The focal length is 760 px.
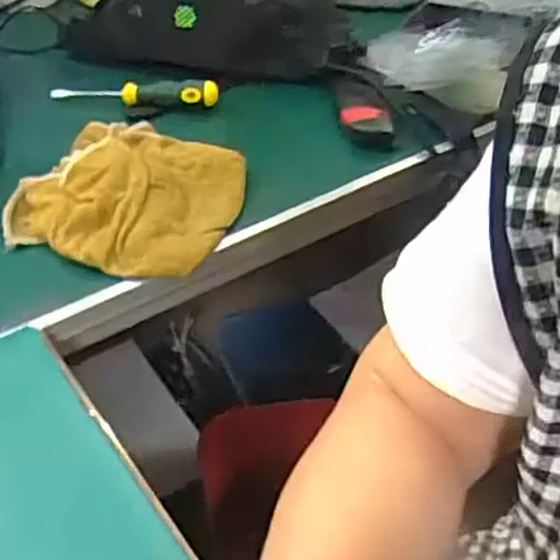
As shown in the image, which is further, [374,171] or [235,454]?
[235,454]

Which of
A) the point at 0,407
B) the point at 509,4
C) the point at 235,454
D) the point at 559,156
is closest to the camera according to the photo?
the point at 559,156

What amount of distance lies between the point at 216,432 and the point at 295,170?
51.8cm

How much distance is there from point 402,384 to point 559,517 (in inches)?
3.19

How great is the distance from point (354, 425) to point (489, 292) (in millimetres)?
89

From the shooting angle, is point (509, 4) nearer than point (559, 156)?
No

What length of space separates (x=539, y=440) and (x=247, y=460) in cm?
81.7

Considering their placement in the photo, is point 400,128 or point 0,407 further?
point 400,128

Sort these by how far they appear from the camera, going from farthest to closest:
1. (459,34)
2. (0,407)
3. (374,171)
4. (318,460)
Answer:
(459,34), (374,171), (0,407), (318,460)

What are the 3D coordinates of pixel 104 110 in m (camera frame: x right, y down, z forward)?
(-0.169, -0.163, 0.731)

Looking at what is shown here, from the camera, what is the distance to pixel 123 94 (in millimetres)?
716

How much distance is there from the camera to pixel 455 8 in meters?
0.828

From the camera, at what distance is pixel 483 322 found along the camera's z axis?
0.945ft

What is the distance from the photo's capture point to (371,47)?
72.9 centimetres

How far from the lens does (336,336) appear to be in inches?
53.87

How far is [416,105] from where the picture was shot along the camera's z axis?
64.9cm

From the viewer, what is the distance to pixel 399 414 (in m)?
0.322

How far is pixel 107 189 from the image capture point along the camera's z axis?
538 millimetres

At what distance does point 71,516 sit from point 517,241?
0.850 ft

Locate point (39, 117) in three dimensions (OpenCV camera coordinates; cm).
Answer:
(-23.1, -15.6, 72.5)

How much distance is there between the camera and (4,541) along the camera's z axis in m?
0.367

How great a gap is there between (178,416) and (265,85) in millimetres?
622

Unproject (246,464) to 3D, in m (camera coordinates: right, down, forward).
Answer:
(-0.048, 0.262, 1.061)
